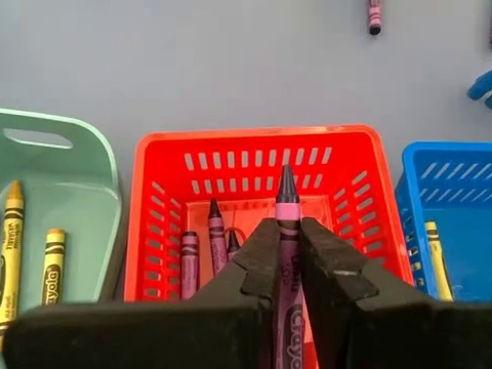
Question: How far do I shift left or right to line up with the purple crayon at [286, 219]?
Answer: 0.2 cm left.

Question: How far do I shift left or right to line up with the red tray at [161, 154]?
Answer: 5.5 cm left.

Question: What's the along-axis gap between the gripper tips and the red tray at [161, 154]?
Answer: Roughly 5.4 cm.

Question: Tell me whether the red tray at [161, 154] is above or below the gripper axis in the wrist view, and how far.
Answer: 1.5 cm up.

